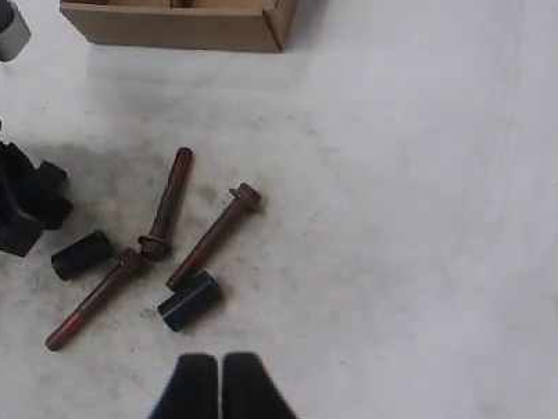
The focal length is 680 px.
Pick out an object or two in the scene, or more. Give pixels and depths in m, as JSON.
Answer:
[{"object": "sleeves", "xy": [192, 301], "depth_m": 0.371}, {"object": "cardboard box", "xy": [253, 25], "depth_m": 0.419}]

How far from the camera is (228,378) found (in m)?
0.104

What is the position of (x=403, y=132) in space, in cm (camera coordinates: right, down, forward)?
(7.1, -4.4, 39.8)

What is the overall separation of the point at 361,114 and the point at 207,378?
12.70 inches

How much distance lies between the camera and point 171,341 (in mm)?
379

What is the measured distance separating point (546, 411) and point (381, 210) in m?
0.127

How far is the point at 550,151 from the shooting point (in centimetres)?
37.1

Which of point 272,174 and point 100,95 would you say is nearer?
point 272,174

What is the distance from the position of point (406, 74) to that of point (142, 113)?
0.564ft

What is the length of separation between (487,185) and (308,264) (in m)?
0.103

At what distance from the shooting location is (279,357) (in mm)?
361

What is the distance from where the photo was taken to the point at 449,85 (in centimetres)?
40.3

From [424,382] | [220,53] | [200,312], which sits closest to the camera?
[424,382]

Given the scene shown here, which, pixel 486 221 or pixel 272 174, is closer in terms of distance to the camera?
pixel 486 221

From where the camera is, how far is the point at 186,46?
18.12 inches

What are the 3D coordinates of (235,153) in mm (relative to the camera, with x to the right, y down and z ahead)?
(-27, -35, 421)

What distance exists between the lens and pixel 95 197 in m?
0.433

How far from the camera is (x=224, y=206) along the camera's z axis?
0.407 meters
